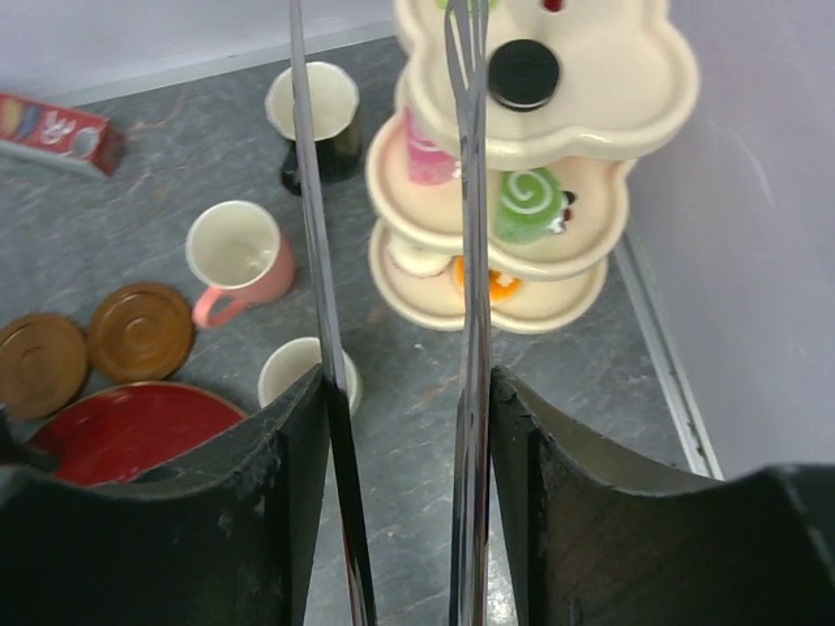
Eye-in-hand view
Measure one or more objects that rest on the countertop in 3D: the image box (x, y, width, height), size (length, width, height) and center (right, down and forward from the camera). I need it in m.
1. pink mug: [185, 201, 110, 128], [0.106, 0.088, 0.103], [-0.172, -0.042, 0.499] m

